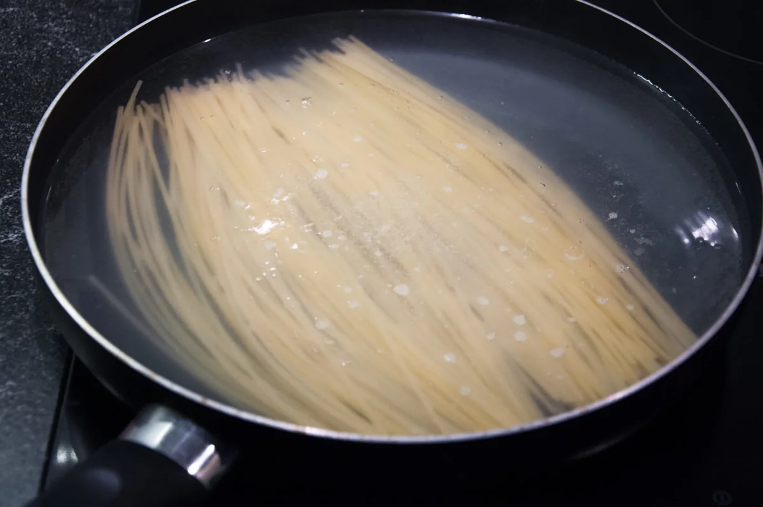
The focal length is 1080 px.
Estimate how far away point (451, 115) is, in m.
0.428
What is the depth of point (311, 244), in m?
0.379
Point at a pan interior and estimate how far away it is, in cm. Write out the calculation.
Pixel: (500, 86)
Opposite edges: (57, 166), (714, 151)
Span in the image = √((714 − 57)² + (166 − 151)²) = 657 px
Actual span ≈ 25.5 cm
Depth = focal length × actual span ÷ span in the image = 1080 × 25.5 ÷ 657 = 41.9 cm
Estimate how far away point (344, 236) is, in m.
0.383
